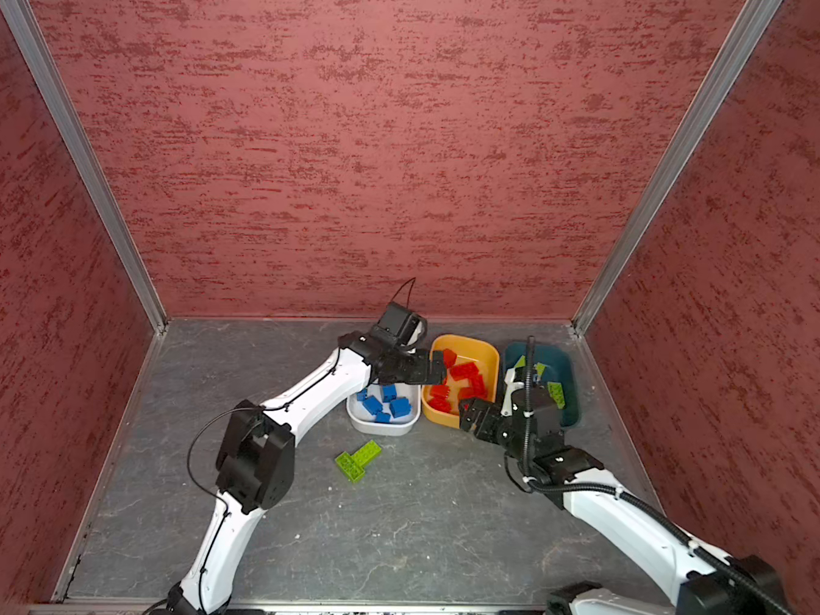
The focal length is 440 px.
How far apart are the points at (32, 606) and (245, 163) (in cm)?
92.5
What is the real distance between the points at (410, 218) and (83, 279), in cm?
72.1
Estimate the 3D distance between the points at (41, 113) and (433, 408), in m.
0.948
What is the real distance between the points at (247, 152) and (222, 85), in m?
0.123
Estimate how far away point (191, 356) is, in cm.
115.9
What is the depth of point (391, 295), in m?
1.206
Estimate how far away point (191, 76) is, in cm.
79.4
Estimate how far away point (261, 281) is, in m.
1.166
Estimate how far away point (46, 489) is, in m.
0.815
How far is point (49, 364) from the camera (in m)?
0.816
